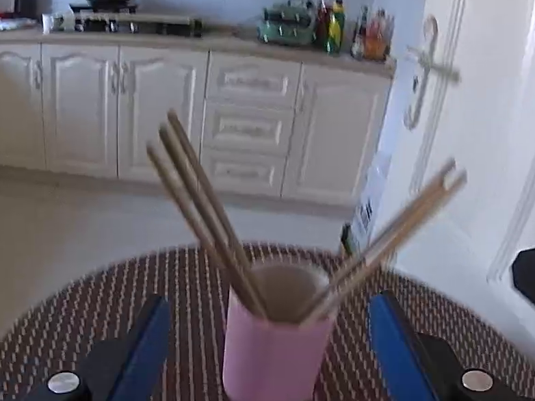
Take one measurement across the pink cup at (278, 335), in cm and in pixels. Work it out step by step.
Real size ≈ 7.1 cm
Opposite edges: (226, 330), (328, 341)
Size in pixels = √((328 − 226)² + (341 − 330)²) = 103 px
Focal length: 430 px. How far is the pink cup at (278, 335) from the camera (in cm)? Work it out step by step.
Depth = focal length × real size / size in pixels = 430 × 7.1 / 103 = 29.6 cm
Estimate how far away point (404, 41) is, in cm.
146.7
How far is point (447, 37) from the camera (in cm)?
69.5
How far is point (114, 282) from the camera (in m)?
0.401
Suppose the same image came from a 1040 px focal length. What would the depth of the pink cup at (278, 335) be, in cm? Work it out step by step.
Depth = focal length × real size / size in pixels = 1040 × 7.1 / 103 = 71.7 cm
